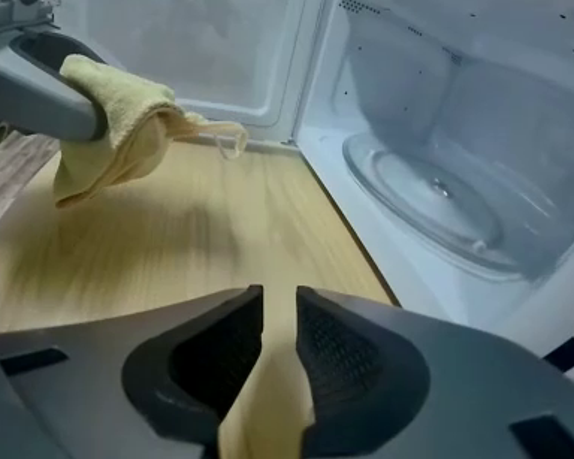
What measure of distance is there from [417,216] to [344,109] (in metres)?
0.19

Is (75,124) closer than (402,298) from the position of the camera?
Yes

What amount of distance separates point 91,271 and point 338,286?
18.0cm

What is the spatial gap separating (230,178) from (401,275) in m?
0.19

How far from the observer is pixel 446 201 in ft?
0.72

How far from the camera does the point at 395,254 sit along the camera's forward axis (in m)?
0.16

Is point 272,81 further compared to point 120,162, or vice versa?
point 272,81

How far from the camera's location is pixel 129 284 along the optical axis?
0.14m

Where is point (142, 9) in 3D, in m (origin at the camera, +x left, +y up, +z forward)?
(0.167, 0.241, 0.150)

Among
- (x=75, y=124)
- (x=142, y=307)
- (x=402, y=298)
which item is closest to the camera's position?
(x=75, y=124)

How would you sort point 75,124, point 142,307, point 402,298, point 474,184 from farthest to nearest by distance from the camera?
point 474,184 → point 402,298 → point 142,307 → point 75,124

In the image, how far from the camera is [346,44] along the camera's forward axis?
0.21 m

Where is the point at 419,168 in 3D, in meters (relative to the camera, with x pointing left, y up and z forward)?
(-0.178, 0.074, 0.272)

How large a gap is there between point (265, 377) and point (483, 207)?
0.29 meters

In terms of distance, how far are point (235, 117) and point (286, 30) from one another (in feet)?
0.41

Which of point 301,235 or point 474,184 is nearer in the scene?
point 301,235

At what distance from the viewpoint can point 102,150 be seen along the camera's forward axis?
0.10m

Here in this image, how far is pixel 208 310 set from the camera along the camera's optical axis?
0.302 ft

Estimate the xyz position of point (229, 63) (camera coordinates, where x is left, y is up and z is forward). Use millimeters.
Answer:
(69, 197, 218)

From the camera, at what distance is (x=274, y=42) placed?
0.20 meters

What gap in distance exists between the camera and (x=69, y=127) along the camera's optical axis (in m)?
0.08

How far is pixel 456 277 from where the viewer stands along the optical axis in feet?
0.48
